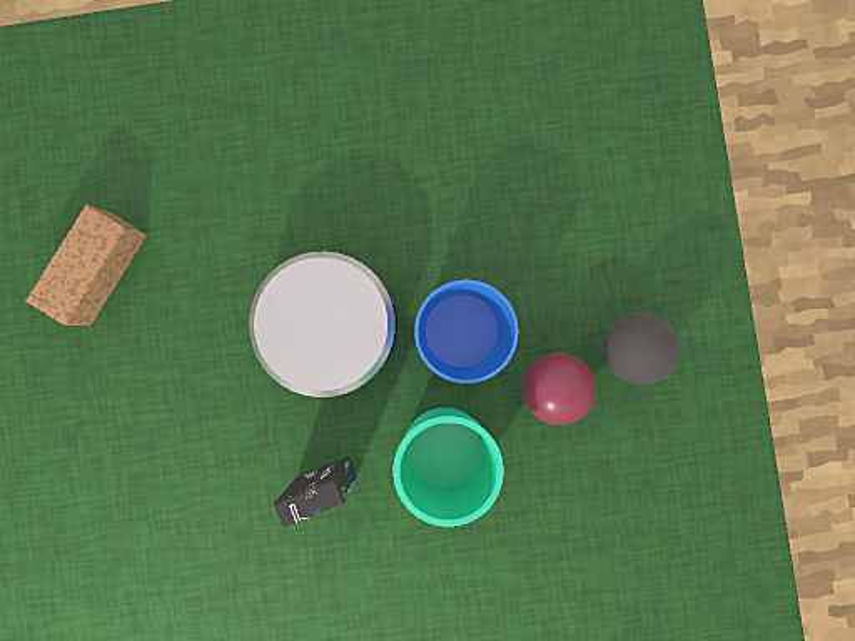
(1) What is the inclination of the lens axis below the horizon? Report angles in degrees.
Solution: 89 deg.
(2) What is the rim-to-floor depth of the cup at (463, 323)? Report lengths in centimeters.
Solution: 4.2 cm.
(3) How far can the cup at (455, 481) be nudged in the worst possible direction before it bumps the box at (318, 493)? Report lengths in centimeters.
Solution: 2.9 cm.
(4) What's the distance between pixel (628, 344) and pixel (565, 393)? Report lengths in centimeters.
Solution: 4.6 cm.
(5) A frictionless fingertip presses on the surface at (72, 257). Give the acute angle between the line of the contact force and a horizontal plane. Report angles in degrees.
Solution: 90 deg.
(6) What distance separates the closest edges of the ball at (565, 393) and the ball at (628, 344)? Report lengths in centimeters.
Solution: 1.2 cm.
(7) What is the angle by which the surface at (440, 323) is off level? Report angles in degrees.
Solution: 0 deg.
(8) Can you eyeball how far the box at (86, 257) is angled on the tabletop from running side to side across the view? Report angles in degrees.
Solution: 58 deg.
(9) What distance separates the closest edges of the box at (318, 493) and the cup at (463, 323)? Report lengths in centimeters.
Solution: 7.8 cm.
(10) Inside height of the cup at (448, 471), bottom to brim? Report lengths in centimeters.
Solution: 5.1 cm.
